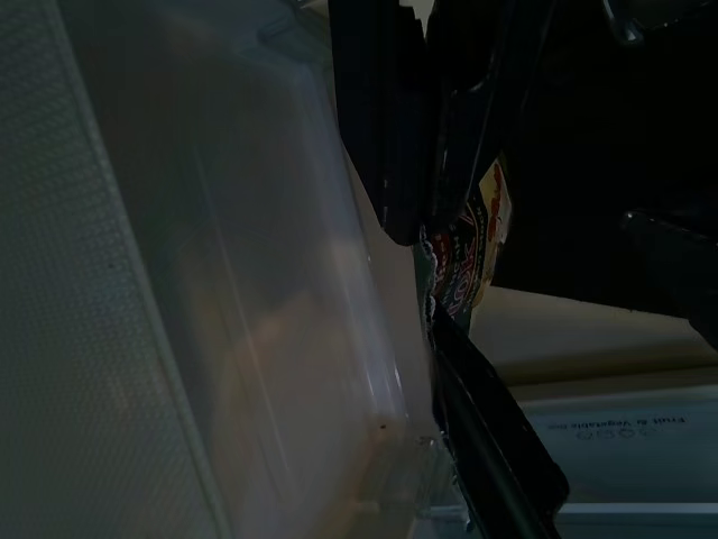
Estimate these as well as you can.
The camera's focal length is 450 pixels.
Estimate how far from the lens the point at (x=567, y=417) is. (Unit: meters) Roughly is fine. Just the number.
0.66
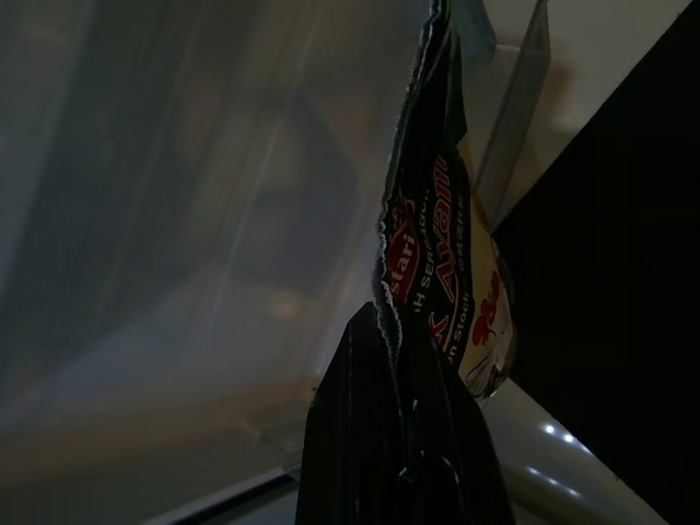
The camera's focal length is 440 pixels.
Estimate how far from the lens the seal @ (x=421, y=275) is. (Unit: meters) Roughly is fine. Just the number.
0.11
